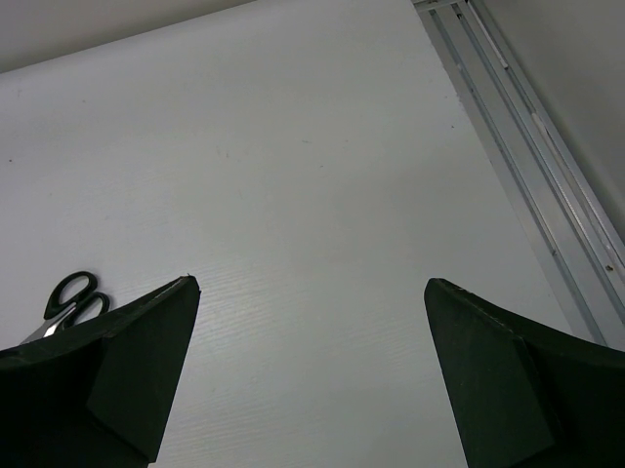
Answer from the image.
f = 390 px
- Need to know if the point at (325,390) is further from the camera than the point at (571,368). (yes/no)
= Yes
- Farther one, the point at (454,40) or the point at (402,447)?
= point at (454,40)
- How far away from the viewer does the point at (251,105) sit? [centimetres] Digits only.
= 45.4
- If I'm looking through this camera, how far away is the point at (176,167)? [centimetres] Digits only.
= 43.5
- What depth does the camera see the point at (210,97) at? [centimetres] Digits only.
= 46.6
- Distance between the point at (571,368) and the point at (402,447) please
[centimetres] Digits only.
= 29.0
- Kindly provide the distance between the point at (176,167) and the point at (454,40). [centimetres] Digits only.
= 37.2
